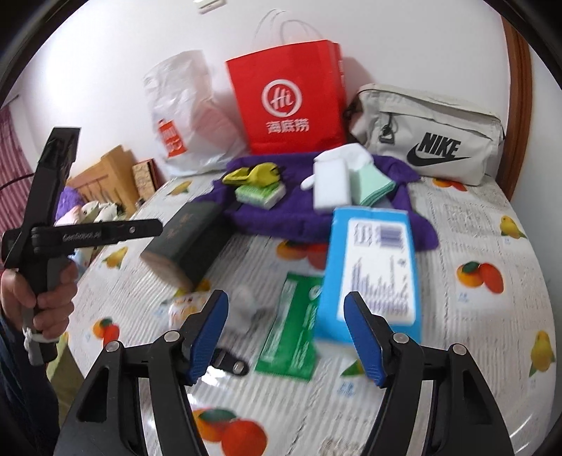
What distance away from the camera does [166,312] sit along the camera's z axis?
0.813 feet

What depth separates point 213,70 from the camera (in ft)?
1.495

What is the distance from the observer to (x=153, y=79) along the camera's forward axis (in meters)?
0.325

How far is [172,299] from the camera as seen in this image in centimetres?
26.3

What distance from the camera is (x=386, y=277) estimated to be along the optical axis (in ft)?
0.560

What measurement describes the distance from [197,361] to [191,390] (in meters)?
0.166

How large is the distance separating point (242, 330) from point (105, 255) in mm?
398

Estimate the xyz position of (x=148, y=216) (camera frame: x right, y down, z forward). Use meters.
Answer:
(-0.328, -0.053, 0.443)

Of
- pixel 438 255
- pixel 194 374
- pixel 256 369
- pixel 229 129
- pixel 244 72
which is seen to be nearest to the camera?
pixel 194 374

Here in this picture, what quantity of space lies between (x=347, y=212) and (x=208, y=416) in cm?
26.7

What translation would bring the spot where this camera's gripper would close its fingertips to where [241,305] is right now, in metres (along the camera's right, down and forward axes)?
(-0.047, 0.033, 0.085)

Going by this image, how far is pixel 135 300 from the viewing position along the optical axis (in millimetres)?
267

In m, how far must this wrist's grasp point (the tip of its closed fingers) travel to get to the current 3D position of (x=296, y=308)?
0.107

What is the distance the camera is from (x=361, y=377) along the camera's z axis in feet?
0.531

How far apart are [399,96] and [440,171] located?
17.0cm

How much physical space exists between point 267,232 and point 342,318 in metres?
0.180

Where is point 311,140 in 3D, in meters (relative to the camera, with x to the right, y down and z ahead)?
(0.055, -0.210, 0.430)

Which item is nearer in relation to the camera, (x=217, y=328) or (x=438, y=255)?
(x=217, y=328)

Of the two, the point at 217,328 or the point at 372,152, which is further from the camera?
the point at 372,152

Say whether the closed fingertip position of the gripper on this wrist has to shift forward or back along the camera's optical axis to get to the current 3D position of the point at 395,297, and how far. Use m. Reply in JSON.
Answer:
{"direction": "forward", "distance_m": 0.027}

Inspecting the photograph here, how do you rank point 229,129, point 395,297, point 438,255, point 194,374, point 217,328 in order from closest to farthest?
point 194,374
point 217,328
point 395,297
point 438,255
point 229,129

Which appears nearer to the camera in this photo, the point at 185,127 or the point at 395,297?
the point at 395,297

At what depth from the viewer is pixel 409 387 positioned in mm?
47

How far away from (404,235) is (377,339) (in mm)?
157

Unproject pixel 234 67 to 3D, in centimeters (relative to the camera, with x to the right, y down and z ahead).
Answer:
(-11.1, -37.2, 35.3)

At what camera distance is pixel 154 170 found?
793 millimetres

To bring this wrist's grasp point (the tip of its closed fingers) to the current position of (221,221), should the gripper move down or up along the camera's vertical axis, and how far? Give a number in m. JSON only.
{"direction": "up", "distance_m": 0.061}
